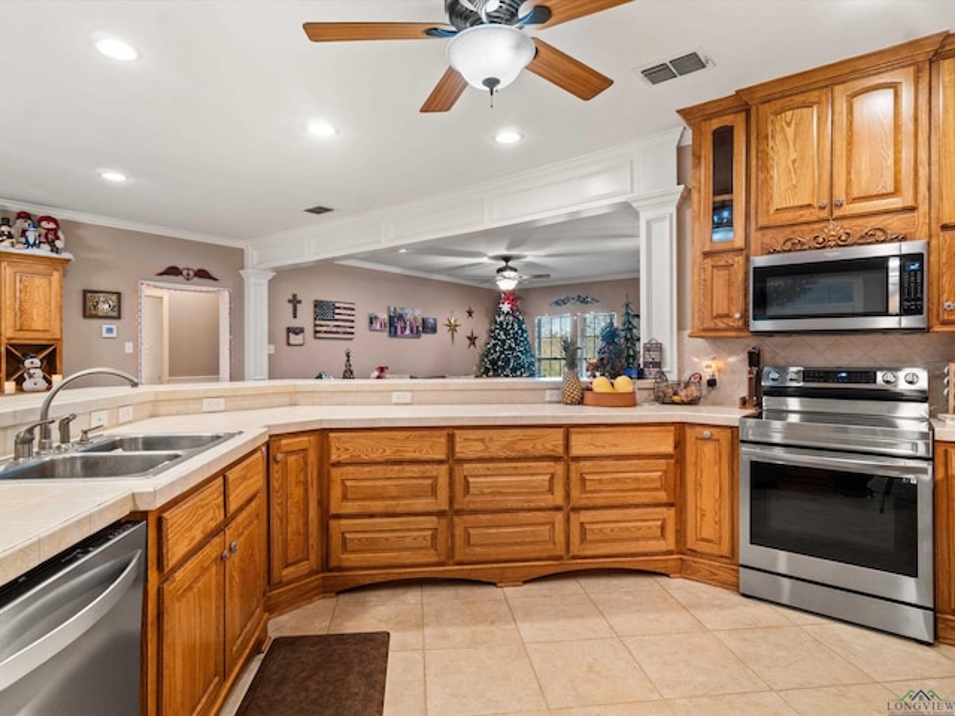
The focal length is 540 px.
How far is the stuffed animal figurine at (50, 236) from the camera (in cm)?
495.7
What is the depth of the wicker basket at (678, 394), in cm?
329.6
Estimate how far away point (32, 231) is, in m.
4.787
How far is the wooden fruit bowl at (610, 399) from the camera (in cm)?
318.2
